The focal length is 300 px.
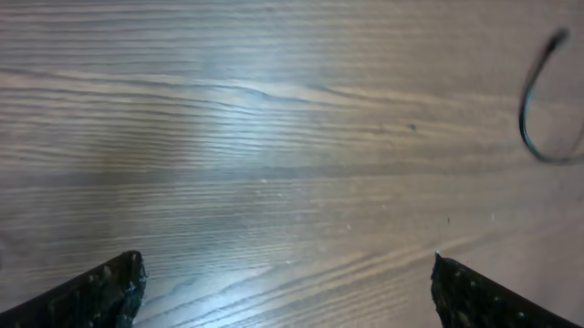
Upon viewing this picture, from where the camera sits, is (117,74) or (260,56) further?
(260,56)

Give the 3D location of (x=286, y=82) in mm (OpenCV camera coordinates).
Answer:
(-5, -71, 256)

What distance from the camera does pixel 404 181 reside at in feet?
1.007

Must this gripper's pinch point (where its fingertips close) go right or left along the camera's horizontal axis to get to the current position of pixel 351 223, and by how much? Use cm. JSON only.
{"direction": "right", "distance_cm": 5.9}

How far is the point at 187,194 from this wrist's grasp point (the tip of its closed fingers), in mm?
168

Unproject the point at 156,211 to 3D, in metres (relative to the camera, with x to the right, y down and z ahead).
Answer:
(-0.108, 0.038, 0.234)

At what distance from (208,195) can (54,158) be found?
11.1 centimetres

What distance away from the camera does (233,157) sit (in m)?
0.249

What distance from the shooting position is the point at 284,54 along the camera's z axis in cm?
25.3

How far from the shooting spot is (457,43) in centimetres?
30.9

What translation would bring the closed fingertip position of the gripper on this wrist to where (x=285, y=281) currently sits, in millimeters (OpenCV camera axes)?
(-6, 76, 182)

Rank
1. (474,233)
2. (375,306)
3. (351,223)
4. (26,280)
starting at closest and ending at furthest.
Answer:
(26,280) < (351,223) < (375,306) < (474,233)

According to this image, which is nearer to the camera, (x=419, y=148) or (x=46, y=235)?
(x=46, y=235)

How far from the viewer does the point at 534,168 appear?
1.207 ft

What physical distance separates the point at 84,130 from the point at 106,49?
61mm

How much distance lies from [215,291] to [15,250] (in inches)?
5.78

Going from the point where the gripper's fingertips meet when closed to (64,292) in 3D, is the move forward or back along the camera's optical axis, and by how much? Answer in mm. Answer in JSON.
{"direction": "back", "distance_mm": 30}

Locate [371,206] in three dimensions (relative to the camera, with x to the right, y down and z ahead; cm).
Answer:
(7.9, 4.2, 29.8)

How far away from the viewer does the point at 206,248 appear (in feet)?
0.821

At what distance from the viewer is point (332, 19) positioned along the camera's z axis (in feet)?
0.862

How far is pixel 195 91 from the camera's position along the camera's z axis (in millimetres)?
234

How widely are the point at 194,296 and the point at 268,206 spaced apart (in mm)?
99

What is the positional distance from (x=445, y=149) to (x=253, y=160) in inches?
8.28

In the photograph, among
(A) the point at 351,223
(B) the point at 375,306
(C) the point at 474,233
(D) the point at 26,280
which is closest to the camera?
(D) the point at 26,280

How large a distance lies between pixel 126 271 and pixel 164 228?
0.539 ft

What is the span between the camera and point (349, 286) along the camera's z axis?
301mm

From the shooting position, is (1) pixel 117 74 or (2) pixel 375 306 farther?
(2) pixel 375 306
